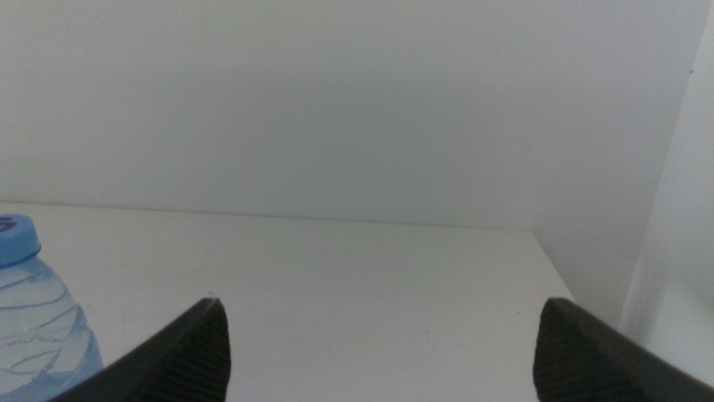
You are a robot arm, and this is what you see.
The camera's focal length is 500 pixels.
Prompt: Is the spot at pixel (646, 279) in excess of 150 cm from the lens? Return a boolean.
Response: False

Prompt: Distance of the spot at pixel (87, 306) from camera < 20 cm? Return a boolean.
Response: False

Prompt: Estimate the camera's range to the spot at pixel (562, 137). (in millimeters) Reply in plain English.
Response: From where the picture was taken, the spot at pixel (562, 137) is about 617 mm away.

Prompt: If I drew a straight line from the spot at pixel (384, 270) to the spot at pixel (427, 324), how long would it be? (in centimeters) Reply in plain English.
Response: The distance from the spot at pixel (384, 270) to the spot at pixel (427, 324) is 10.2 cm.

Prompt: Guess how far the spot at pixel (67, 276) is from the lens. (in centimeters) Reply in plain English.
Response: Along the camera's viewing axis, the spot at pixel (67, 276) is 50.4 cm out.

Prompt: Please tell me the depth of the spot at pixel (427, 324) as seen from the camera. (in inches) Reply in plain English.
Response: The estimated depth of the spot at pixel (427, 324) from the camera is 17.9 in.

